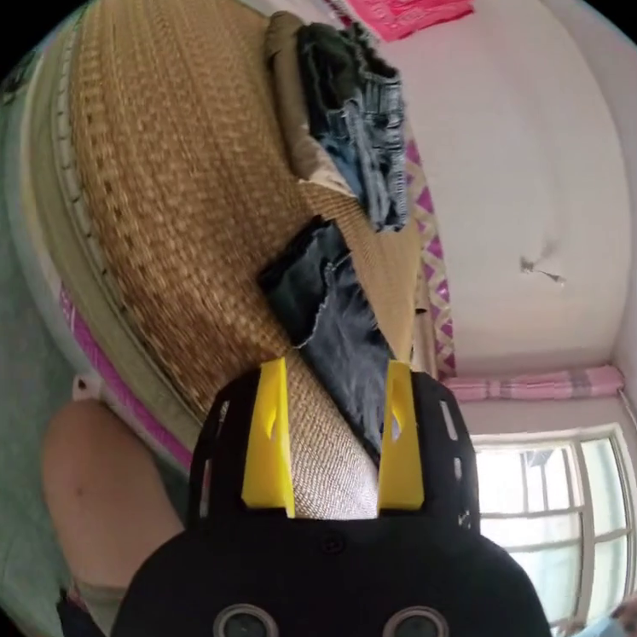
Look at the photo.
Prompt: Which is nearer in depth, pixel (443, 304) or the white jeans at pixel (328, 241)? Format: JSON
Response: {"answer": null}

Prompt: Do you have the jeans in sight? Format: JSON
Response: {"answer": true}

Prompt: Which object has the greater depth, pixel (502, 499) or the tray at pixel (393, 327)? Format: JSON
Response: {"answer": null}

